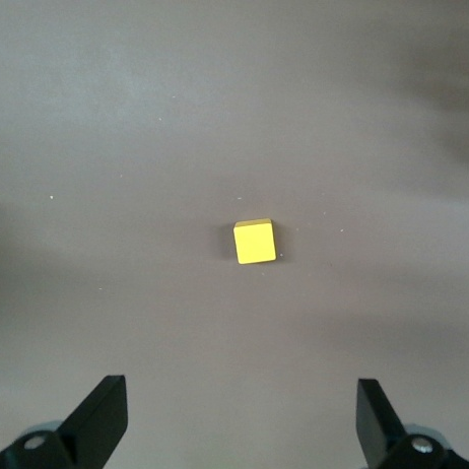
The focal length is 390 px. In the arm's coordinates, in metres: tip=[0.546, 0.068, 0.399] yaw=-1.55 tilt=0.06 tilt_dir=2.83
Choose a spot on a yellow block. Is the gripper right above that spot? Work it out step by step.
Yellow block: at (254, 233)
Spot straight below the gripper: (266, 243)
Offset right in the image ≈ -0.015 m
Offset up in the image ≈ 0.012 m
Image right, in the arm's axes = (cos(yaw), sin(yaw)) = (cos(-1.55), sin(-1.55)) = (0.021, -1.000)
Image up, in the arm's axes = (-sin(yaw), cos(yaw)) = (1.000, 0.021)
Move = offset right × image right + offset up × image up = -0.015 × (0.021, -1.000) + 0.012 × (1.000, 0.021) = (0.012, 0.015) m
Goal = tip + move = (0.546, 0.068) + (0.012, 0.015) = (0.558, 0.083) m
Distance to move = √(0.012² + 0.015²) = 0.019 m
Lined up (within 0.02 m)? 0.019 < 0.02, so yes
